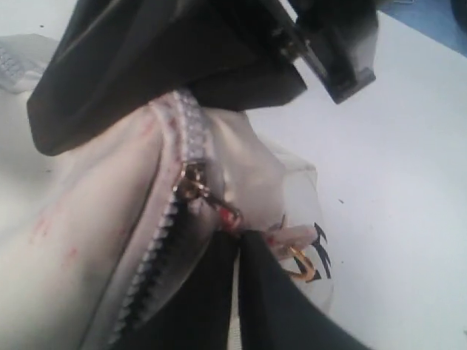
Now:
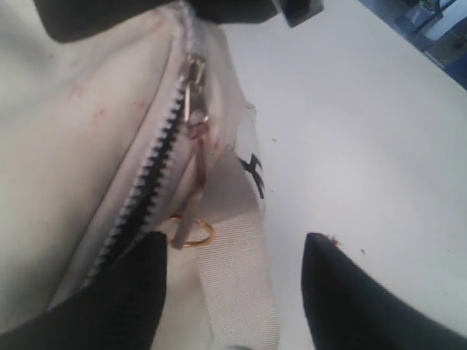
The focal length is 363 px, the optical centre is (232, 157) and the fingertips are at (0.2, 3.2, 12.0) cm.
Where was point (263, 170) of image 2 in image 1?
[328, 242]
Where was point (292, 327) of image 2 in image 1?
out of view
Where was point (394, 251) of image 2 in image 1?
out of view
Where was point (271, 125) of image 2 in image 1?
[337, 184]
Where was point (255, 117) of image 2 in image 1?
[316, 179]
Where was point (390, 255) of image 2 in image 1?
out of view
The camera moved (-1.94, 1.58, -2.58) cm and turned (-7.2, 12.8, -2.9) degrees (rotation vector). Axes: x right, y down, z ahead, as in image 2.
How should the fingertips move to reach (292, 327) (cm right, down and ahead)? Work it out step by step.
Match in image 1: out of view, so can't triangulate
Depth ≈ 25.4 cm
Right of the camera ≈ 4.1 cm
Down from the camera ≈ 11.7 cm
Offset = (right, down, depth) − fingertips = (4.1, 11.7, 25.4) − (0.2, 3.2, 12.0) = (3.9, 8.5, 13.4) cm
Between the fingers? no
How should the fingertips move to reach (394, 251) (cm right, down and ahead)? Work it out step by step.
Match in image 1: out of view, so can't triangulate
Depth ≈ 32.9 cm
Right of the camera ≈ 14.5 cm
Down from the camera ≈ 8.4 cm
Offset = (right, down, depth) − fingertips = (14.5, 8.4, 32.9) − (0.2, 3.2, 12.0) = (14.3, 5.2, 20.9) cm
Between the fingers? no
